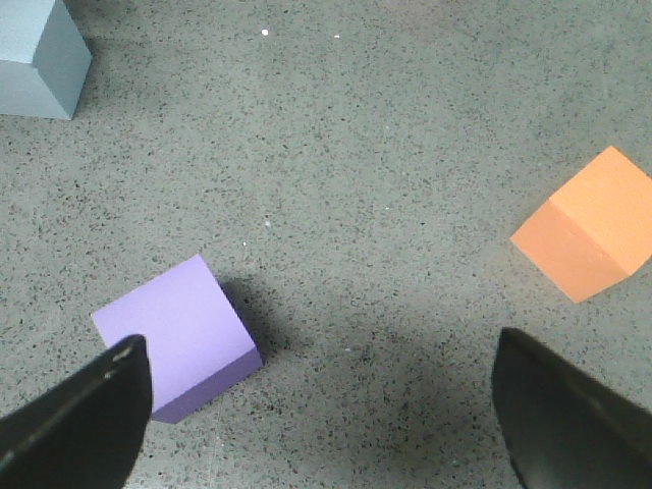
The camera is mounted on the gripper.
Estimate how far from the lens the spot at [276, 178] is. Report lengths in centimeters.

about 35.6 cm

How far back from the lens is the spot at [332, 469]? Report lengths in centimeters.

about 28.5 cm

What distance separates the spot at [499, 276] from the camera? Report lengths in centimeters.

about 33.5 cm

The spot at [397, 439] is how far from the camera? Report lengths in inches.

about 11.5 in

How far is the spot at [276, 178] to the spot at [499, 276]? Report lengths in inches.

about 6.5 in

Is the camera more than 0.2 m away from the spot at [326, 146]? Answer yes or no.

yes

